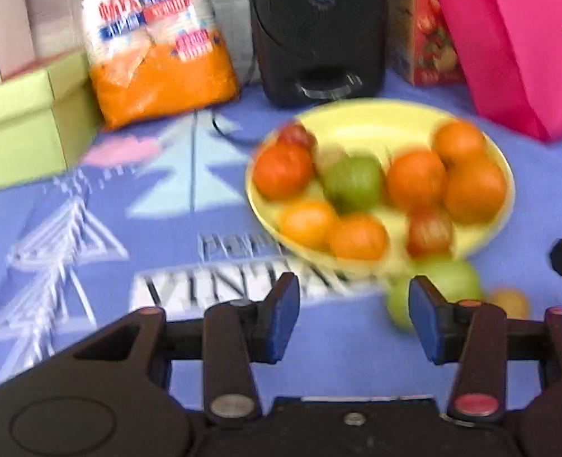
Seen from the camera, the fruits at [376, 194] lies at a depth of 27.0 cm.
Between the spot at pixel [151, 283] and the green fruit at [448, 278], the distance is 17.5 cm.
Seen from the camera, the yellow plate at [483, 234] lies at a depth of 23.5 cm.
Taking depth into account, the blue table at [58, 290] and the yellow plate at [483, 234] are 27.8 cm apart.
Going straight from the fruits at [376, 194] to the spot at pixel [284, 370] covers 13.0 cm.
